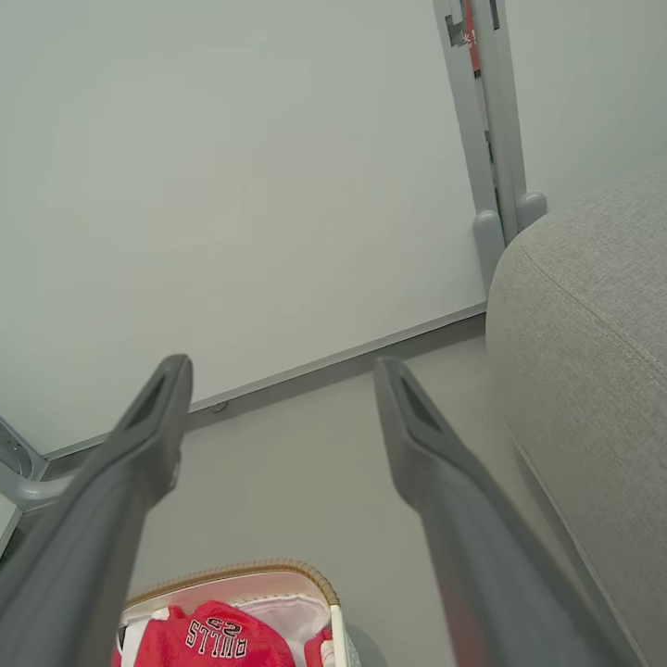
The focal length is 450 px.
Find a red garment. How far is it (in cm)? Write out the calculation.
Location: (219, 637)
Opposite edges: (144, 634), (277, 634)
Size in the image = 277 - 144 = 133 px
Physical size ~ 13.9 cm
Distance from the camera = focal length * physical size / size in the image = 450 * 13.9 / 133 = 47.0 cm
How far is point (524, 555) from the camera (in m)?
0.062
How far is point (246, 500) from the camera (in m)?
0.790
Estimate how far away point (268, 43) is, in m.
0.581
